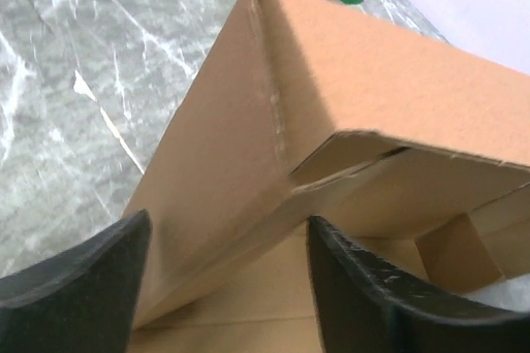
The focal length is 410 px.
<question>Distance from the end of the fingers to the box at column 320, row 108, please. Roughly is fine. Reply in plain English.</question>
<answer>Right now, the box at column 320, row 108 is 8 cm from the gripper tips.</answer>
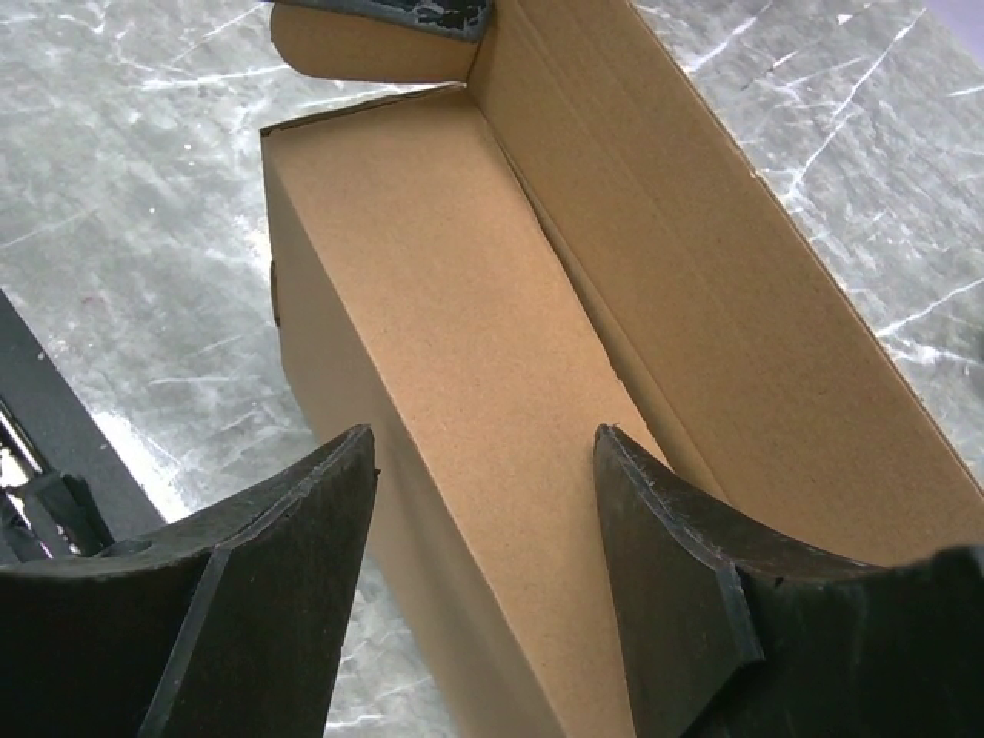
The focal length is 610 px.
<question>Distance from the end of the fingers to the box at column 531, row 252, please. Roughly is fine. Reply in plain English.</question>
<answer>Right now, the box at column 531, row 252 is 5 cm from the gripper tips.</answer>
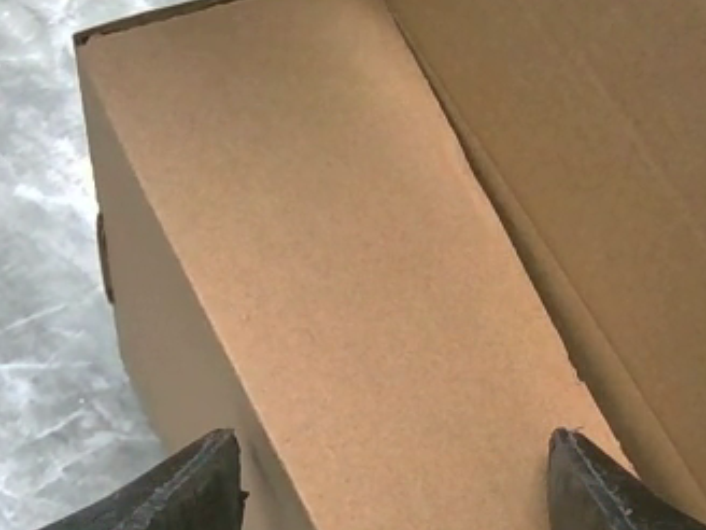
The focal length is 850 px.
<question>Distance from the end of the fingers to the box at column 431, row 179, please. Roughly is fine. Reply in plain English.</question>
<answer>Right now, the box at column 431, row 179 is 5 cm from the gripper tips.</answer>
